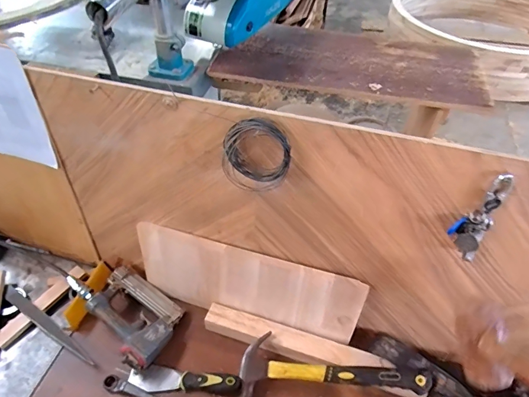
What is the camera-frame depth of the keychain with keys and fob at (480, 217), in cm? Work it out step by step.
Opposite edges: (512, 174), (462, 259)
Physical size across the line of sight ≈ 12.8 cm
Size in the image = √((512 − 462)² + (259 − 174)²) = 99 px
Focal length ≈ 390 px
Depth = focal length × physical size / size in the image = 390 × 12.8 / 99 = 50.4 cm
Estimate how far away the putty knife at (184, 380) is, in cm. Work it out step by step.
Opposite edges: (128, 377), (241, 382)
Physical size across the line of sight ≈ 20.6 cm
Size in the image = √((241 − 128)² + (382 − 377)²) = 113 px
Depth = focal length × physical size / size in the image = 390 × 20.6 / 113 = 71.1 cm
